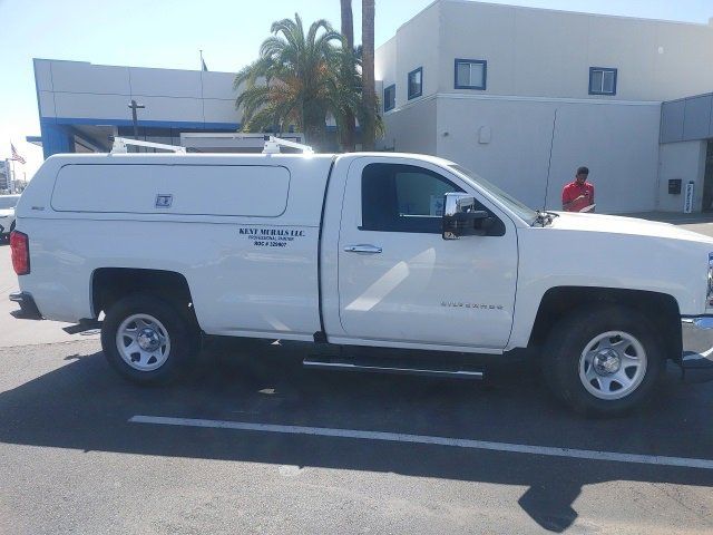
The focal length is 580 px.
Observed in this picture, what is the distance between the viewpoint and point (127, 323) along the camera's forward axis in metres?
5.25

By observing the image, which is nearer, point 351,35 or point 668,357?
point 668,357

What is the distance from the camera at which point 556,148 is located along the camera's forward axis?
23.5m

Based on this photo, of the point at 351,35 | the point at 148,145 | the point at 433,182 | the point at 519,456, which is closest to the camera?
the point at 519,456

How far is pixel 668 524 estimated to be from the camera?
3205 millimetres

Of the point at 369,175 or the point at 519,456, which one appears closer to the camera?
the point at 519,456

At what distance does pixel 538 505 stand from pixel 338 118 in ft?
61.1

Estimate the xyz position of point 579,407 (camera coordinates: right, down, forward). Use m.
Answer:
(1.74, 1.09, 4.51)

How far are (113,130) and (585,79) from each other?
21.7 meters

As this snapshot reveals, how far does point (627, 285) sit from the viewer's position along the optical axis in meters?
4.23

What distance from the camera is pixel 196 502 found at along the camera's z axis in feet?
11.3

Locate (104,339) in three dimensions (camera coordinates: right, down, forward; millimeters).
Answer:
(-2278, 649, 5230)

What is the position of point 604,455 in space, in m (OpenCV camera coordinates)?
(1.71, 1.30, 4.00)

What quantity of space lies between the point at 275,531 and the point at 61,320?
3331 millimetres

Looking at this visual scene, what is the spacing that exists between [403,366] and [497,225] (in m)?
1.33

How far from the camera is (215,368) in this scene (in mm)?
5871

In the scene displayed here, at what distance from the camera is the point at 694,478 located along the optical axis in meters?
3.69

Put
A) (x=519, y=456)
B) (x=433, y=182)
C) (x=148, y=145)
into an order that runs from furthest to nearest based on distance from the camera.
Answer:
(x=148, y=145), (x=433, y=182), (x=519, y=456)

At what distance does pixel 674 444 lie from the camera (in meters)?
4.16

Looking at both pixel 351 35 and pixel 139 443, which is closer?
pixel 139 443

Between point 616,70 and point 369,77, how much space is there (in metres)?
11.2

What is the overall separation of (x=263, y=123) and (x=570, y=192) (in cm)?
1481

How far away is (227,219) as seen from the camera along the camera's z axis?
16.0ft
